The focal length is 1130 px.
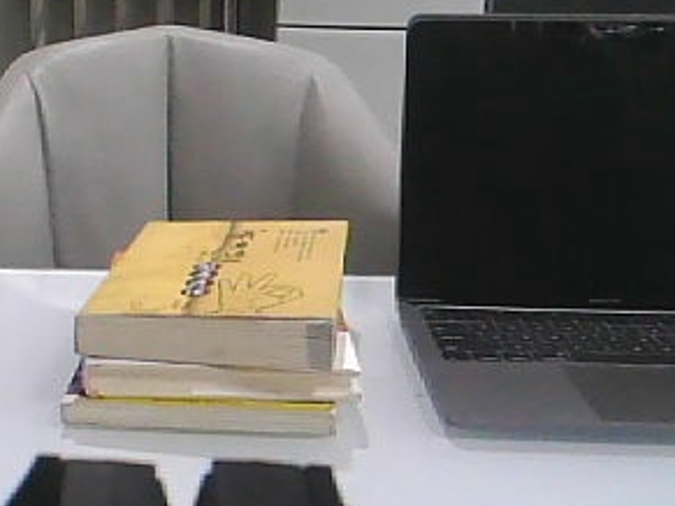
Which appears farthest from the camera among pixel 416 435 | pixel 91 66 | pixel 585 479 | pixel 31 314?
pixel 91 66

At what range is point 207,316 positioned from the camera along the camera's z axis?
61.7cm

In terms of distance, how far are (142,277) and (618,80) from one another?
1.218 feet

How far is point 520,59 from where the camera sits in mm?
827

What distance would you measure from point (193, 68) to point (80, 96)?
0.412 ft

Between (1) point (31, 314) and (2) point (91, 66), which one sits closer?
(1) point (31, 314)

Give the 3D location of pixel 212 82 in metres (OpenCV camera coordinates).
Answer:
(-0.130, -0.178, 1.186)

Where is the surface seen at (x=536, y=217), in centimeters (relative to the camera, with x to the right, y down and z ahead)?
(14.0, -2.5, 84.1)

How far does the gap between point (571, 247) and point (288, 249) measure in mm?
221

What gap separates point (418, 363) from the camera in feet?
2.392

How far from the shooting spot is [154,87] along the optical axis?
1181 mm

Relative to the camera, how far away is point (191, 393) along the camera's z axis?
62.6 centimetres

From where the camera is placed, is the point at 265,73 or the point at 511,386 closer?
the point at 511,386

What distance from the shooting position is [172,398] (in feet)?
2.051

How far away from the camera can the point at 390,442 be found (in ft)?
2.072

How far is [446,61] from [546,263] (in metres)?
0.161

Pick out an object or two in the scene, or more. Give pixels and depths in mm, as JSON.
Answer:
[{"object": "laptop", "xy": [632, 221], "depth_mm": 848}]

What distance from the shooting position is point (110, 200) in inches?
45.52
